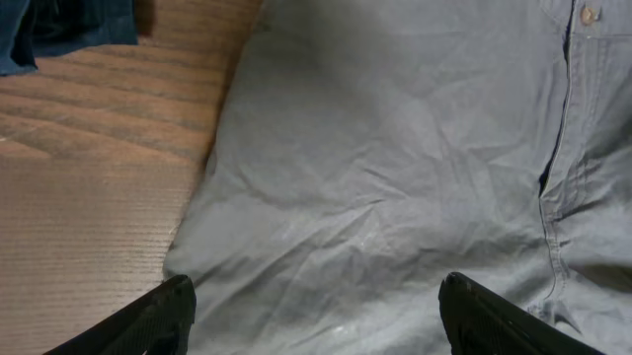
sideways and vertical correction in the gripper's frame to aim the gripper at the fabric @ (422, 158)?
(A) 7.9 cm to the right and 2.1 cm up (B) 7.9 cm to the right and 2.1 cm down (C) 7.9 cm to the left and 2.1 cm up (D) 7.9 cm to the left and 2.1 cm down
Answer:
B
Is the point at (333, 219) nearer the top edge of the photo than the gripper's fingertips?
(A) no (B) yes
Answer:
B
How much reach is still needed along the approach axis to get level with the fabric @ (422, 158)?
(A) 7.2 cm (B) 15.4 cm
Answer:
B
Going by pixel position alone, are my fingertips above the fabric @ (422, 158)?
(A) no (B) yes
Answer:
A
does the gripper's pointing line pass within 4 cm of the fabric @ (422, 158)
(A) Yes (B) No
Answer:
B
